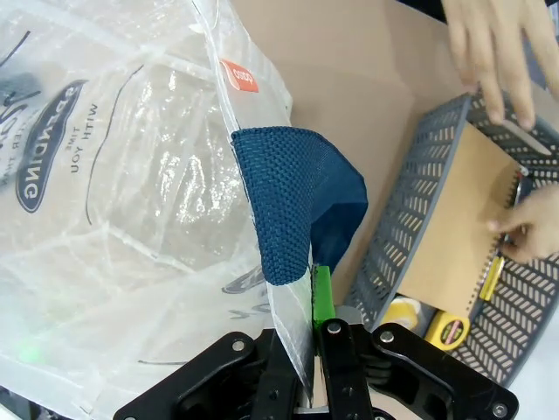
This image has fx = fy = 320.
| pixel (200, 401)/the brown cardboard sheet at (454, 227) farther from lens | The brown cardboard sheet at (454, 227). |
